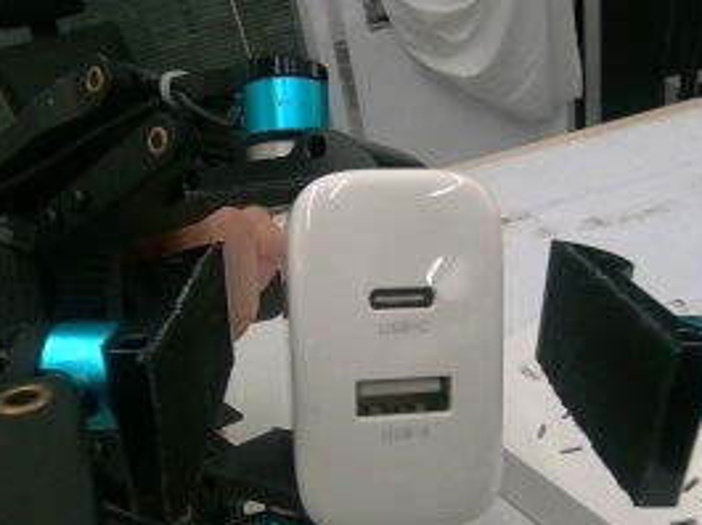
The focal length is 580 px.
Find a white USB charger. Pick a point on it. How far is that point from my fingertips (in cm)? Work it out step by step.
Where the fingertips would meet: at (386, 361), depth ~ 11.2 cm
White USB charger: at (396, 353), depth ~ 7.8 cm
Forward = object depth - fingertip depth = 7.8 - 11.2 = -3.4 cm
Right of the fingertips ~ -0.1 cm
Down from the fingertips ~ -0.4 cm
Total distance = sqrt(forward**2 + right**2 + down**2) = sqrt((-3.4)**2 + (-0.1)**2 + (-0.4)**2) = 3.4 cm
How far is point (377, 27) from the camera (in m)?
1.569
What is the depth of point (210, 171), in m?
0.102
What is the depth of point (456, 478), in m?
0.083
